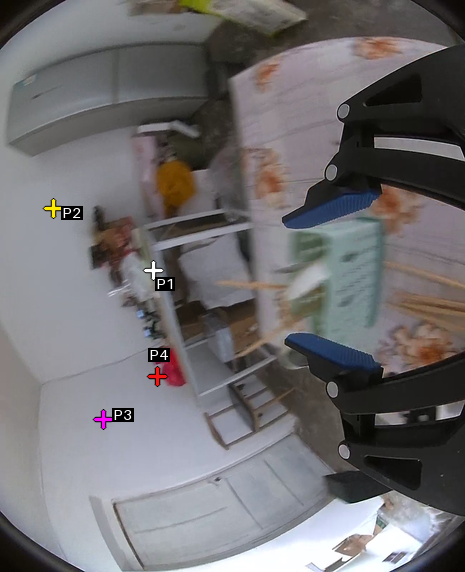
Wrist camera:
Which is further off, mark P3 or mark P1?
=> mark P3
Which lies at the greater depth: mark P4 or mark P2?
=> mark P4
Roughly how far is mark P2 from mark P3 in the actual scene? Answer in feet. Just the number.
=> 6.9
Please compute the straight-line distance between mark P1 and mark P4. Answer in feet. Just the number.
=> 5.8
